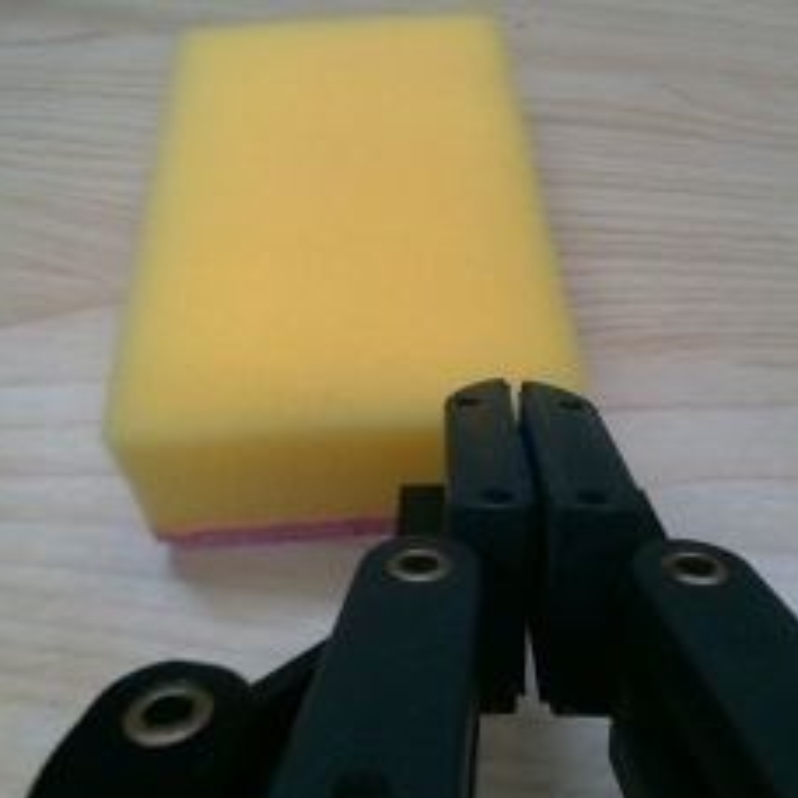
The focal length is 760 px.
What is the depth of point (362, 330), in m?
0.10
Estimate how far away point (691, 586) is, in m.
0.07
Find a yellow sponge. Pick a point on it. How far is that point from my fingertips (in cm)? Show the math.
Where the fingertips would meet: at (509, 478), depth ≈ 11.2 cm
Yellow sponge: at (344, 288), depth ≈ 10.6 cm
Ahead = object depth − fingertip depth = 10.6 − 11.2 = -0.6 cm
Right of the fingertips ≈ -2.3 cm
Down from the fingertips ≈ -2.7 cm
Distance = √(ahead² + right² + down²) = √((-0.6)² + (-2.3)² + (-2.7)²) = 3.6 cm
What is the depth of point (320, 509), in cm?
12.2
